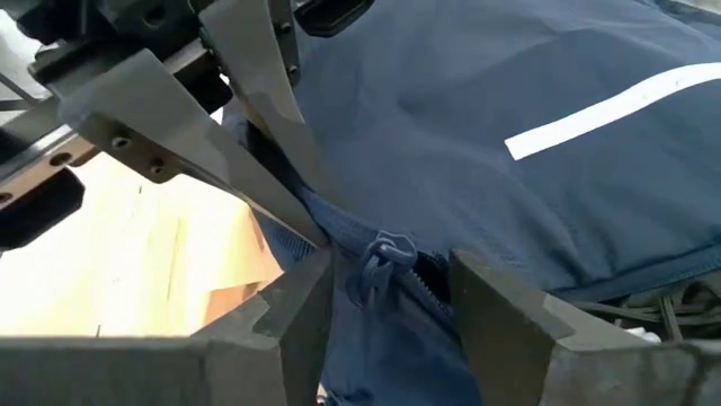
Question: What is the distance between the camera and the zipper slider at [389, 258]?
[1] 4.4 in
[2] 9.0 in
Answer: [1] 4.4 in

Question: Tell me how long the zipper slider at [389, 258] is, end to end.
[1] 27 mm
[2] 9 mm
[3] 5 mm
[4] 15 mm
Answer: [1] 27 mm

